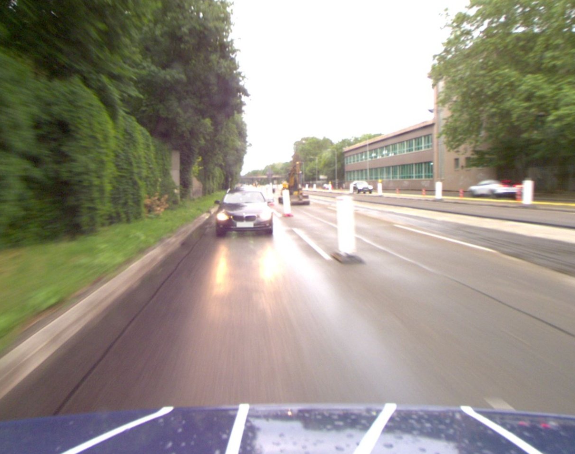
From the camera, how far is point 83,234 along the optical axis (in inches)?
452

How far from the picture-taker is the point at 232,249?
11205 millimetres

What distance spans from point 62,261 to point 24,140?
275 cm

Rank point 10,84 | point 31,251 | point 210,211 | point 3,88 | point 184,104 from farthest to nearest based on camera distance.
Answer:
point 184,104 → point 210,211 → point 31,251 → point 10,84 → point 3,88

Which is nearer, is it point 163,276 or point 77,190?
point 163,276

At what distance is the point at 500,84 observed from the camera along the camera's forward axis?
3448 cm

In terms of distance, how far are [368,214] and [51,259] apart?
1615 cm

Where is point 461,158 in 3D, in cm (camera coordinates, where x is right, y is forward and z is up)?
(2091, 5519, 863)

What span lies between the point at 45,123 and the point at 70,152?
0.92 meters

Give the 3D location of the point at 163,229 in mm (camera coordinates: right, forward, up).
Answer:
(-4178, 13905, -63)

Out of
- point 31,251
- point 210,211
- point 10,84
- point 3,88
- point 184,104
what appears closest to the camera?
point 3,88

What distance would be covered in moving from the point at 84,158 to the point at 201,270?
201 inches

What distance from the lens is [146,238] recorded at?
1152cm

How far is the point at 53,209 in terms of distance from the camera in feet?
37.2

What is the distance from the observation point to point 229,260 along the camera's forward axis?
9722 mm

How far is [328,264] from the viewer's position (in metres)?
9.06

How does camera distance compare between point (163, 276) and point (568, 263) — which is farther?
point (568, 263)

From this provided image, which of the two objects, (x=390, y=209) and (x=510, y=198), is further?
(x=510, y=198)

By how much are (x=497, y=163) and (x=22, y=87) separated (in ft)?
138

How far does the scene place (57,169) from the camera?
11234 mm

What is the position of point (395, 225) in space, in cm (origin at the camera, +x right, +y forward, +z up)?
(373, 1617, 11)

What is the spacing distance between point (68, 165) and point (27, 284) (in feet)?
17.3

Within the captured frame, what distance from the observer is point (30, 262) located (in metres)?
8.00
